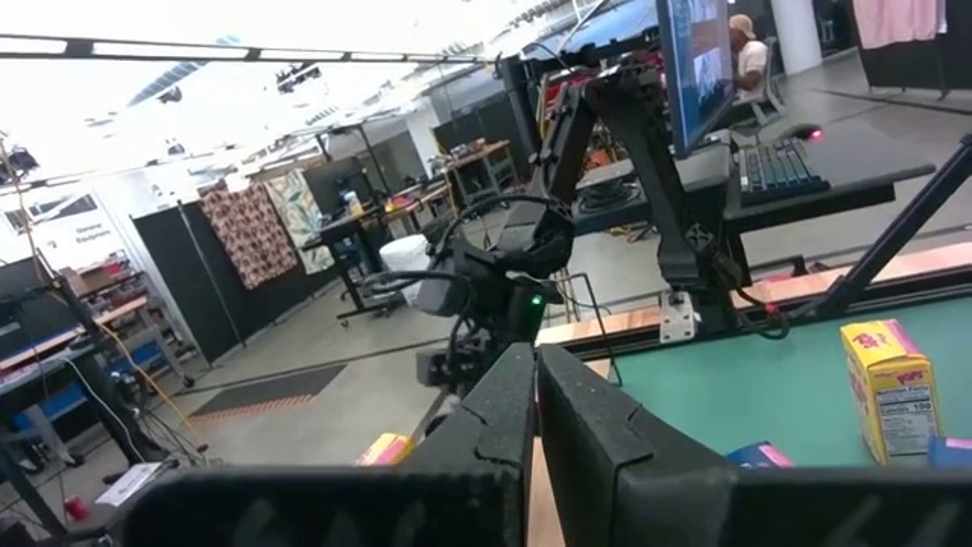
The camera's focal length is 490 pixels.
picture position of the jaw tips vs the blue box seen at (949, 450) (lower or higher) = higher
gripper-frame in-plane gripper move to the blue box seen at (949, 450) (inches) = right 10.6, down 5.7
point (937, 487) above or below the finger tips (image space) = below
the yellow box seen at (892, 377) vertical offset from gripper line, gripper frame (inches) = down 5.9
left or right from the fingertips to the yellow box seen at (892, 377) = right
